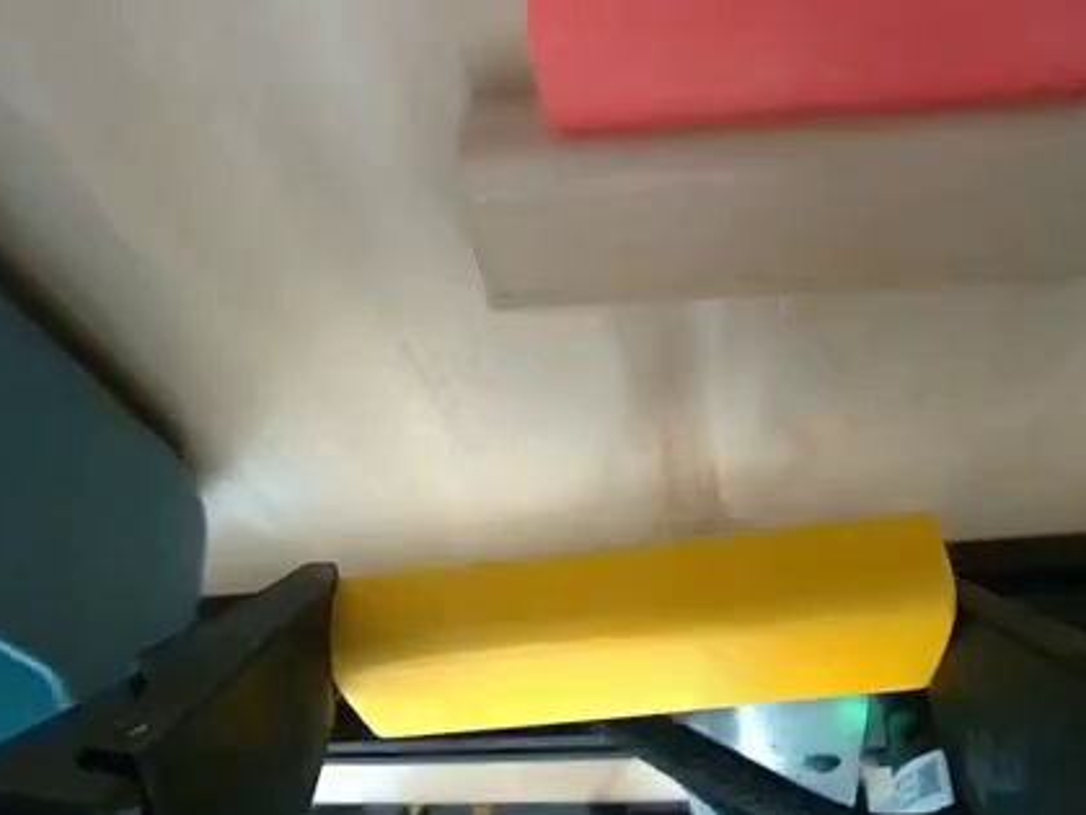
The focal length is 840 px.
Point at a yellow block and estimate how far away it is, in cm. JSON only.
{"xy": [642, 624], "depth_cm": 9.9}
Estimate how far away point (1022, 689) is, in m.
0.09
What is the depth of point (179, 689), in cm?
7.2
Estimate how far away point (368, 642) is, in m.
0.10
